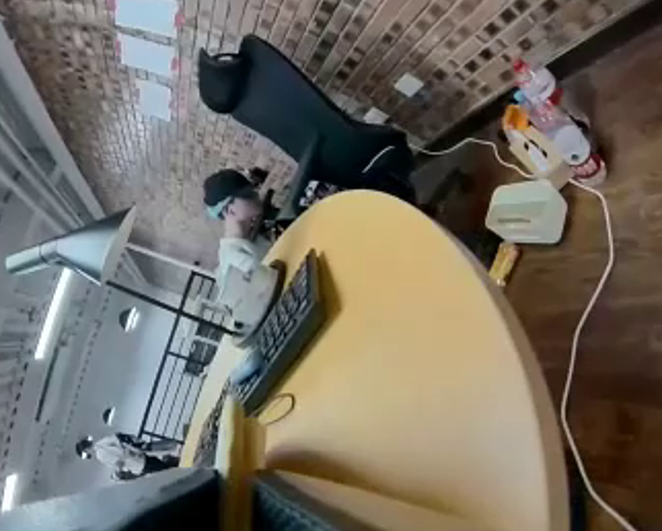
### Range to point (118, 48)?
Looks like 1.200 meters.

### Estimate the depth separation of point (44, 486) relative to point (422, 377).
2.599 meters.

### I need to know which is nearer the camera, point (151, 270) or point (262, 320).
Pretty sure it's point (262, 320).

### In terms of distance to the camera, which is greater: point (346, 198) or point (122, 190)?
Farther: point (122, 190)

